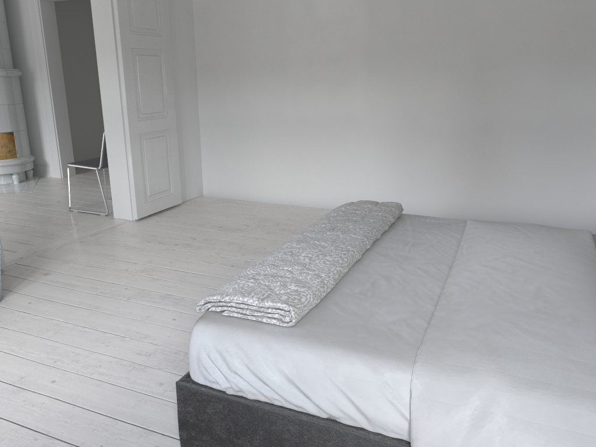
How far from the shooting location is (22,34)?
6264 mm

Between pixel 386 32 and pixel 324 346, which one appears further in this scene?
pixel 386 32

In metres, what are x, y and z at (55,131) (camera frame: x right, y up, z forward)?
(-3.04, 1.13, 6.47)

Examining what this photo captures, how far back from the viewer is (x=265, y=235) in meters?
4.24

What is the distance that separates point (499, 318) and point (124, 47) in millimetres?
3826

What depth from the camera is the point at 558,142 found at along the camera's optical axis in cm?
414

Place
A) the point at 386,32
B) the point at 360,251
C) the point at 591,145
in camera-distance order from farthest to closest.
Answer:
1. the point at 386,32
2. the point at 591,145
3. the point at 360,251

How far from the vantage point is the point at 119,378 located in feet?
7.39

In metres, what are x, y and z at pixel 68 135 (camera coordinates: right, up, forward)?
(-2.96, 1.10, 6.64)

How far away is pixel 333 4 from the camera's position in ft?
15.0

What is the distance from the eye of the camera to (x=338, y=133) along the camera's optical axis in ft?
16.0

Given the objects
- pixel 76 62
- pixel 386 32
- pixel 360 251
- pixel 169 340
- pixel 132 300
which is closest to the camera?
pixel 360 251

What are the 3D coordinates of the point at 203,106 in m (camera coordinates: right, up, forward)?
(-0.99, 1.20, 5.38)

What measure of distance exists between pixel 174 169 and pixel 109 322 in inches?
99.2

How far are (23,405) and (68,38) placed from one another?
675cm

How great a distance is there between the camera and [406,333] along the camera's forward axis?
1516mm

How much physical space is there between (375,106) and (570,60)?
5.14 feet

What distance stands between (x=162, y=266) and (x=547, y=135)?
3.17 m

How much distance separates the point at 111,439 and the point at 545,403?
1472mm

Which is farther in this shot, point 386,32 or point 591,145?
point 386,32

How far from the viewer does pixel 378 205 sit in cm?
275

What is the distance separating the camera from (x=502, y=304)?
1575mm

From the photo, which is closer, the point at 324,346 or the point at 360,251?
the point at 324,346
